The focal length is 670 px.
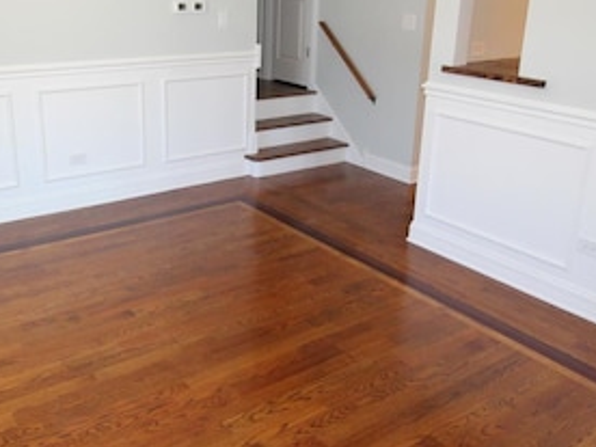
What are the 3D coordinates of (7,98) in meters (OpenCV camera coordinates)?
(-1.98, -0.85, 4.34)

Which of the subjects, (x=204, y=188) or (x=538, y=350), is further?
(x=204, y=188)

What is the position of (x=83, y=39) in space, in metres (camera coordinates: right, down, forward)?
(-1.53, -1.30, 4.56)

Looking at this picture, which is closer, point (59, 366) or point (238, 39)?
point (59, 366)

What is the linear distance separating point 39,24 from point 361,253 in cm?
264

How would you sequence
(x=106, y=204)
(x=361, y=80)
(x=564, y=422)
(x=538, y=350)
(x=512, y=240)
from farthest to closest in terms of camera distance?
(x=361, y=80), (x=106, y=204), (x=512, y=240), (x=538, y=350), (x=564, y=422)

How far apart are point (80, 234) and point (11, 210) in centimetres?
60

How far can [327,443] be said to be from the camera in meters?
2.64

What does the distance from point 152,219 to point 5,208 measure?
103 centimetres

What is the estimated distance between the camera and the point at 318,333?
341 centimetres

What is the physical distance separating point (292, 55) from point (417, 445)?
480 centimetres

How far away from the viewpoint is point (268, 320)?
3502 mm

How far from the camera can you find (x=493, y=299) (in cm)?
388

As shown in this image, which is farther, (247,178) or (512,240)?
(247,178)

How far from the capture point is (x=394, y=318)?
360 centimetres

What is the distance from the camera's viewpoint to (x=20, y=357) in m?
3.03

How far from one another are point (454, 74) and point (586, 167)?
96cm

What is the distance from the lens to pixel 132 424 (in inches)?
105

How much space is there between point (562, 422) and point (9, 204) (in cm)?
367

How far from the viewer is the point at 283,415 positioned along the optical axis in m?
2.78

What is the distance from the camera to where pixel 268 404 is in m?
2.84

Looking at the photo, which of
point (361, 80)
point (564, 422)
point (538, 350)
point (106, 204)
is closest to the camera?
point (564, 422)

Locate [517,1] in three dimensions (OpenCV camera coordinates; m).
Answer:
(1.60, -1.65, 5.04)
